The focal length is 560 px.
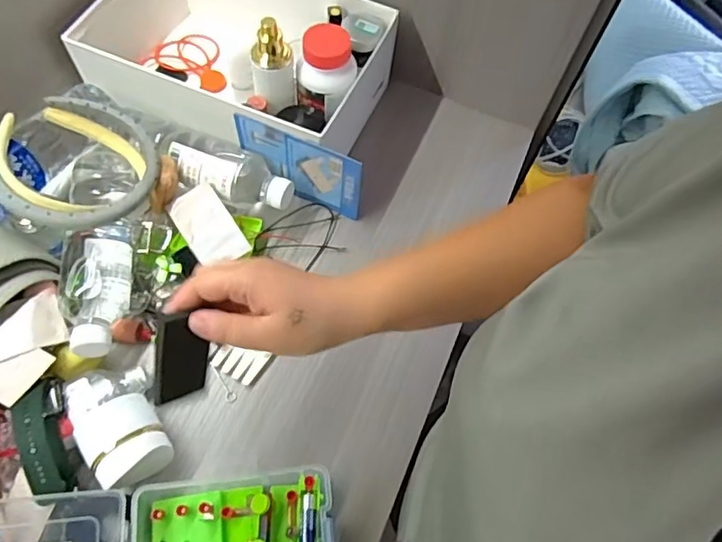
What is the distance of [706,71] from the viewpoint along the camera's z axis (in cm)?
77.9

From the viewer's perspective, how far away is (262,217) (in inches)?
23.89

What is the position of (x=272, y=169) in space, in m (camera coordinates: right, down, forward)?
(-0.096, -0.110, 0.611)

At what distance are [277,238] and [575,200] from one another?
314mm

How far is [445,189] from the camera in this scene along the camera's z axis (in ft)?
2.19

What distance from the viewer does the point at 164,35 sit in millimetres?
766

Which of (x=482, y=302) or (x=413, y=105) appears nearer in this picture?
(x=482, y=302)

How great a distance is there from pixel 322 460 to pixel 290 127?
316 mm

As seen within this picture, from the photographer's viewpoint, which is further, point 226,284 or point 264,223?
point 264,223

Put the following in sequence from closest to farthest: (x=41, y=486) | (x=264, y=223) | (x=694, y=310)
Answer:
(x=694, y=310) < (x=41, y=486) < (x=264, y=223)

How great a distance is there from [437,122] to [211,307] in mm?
432

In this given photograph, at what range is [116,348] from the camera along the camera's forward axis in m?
0.55

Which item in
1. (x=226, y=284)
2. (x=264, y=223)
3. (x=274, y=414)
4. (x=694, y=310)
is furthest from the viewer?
(x=264, y=223)

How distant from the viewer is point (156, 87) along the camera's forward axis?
58.1 centimetres

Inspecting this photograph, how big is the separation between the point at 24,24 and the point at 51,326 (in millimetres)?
309

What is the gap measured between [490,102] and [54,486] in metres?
0.62

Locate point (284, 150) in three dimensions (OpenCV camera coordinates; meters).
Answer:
(-0.078, -0.123, 0.573)

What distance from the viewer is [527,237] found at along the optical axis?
15.35 inches

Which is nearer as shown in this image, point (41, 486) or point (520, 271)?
point (520, 271)

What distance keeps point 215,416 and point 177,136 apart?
288 mm

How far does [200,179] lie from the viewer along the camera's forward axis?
0.58 meters

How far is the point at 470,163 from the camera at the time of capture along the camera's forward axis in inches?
27.23

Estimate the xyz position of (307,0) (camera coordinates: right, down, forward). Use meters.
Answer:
(-0.064, -0.324, 0.673)
